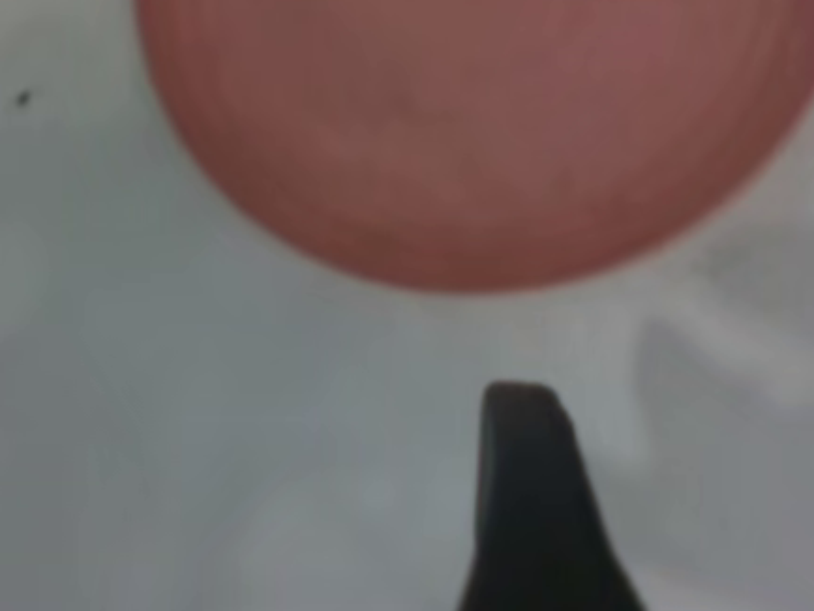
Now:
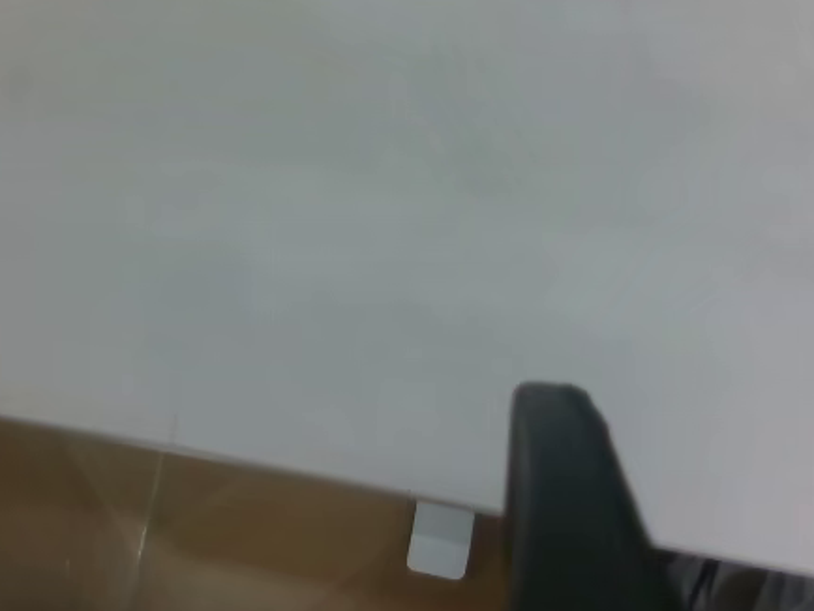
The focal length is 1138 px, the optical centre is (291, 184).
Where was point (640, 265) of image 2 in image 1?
out of view
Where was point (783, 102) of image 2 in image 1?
out of view
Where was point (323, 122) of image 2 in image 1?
out of view
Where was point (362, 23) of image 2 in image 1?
[681, 488]
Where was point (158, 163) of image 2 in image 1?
out of view
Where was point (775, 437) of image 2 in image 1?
out of view
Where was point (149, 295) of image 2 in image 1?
out of view
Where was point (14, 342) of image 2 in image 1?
out of view
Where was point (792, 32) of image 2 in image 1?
out of view
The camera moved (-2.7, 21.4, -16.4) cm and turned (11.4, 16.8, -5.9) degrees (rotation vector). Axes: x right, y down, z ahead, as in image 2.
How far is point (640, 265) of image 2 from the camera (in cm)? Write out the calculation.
Match in image 1: out of view, so can't triangulate
Depth by eye ≈ 43.3 cm
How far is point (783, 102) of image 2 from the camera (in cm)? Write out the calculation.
Match in image 1: out of view, so can't triangulate
Depth by eye ≈ 45.4 cm
